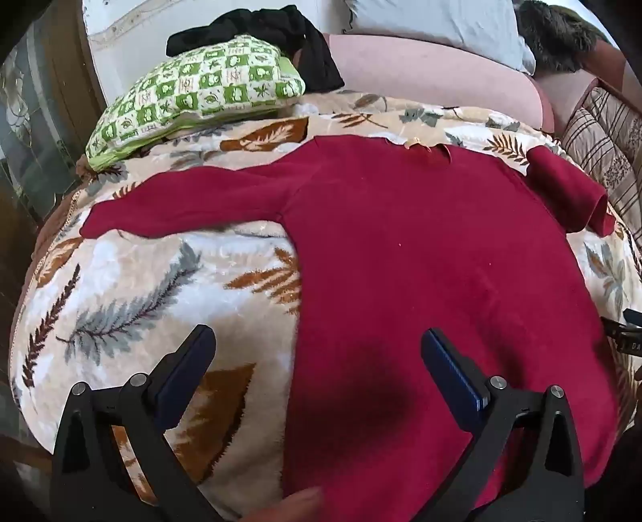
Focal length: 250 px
the spot at pixel (369, 246) depth estimate (cm):
21.3
viewer distance to the spot at pixel (409, 317) (cm):
17.6
depth to the spot at pixel (438, 194) (cm):
26.2
3D dist the spot at pixel (409, 317) to the spot at pixel (438, 215) (cm):
12.8
real distance the spot at pixel (438, 194) to the spot at pixel (232, 293) (cm):
25.0
distance from camera to the spot at pixel (438, 215) (cm):
24.0
the spot at pixel (232, 293) depth value (cm):
20.2
distance from the spot at pixel (428, 238) to the spot at pixel (369, 246) (cm):
6.3
